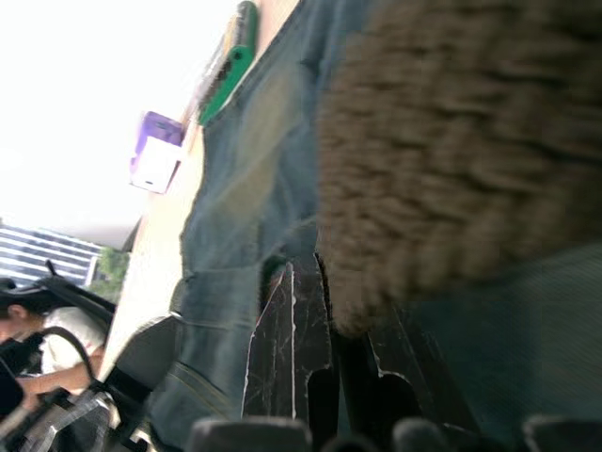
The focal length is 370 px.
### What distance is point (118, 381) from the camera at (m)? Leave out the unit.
0.198

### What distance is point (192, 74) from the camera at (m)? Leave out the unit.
0.850

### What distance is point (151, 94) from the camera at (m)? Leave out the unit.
0.902

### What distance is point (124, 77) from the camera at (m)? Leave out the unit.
0.864

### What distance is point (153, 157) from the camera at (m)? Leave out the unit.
0.612

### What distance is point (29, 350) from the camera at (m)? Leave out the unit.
0.217

